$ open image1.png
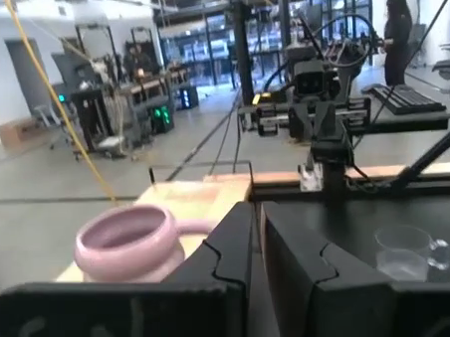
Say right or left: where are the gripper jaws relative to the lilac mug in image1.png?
right
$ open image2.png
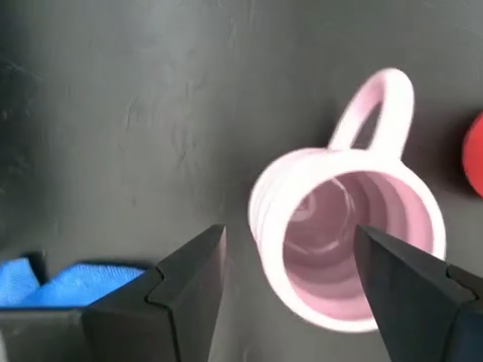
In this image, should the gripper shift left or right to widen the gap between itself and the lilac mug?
left
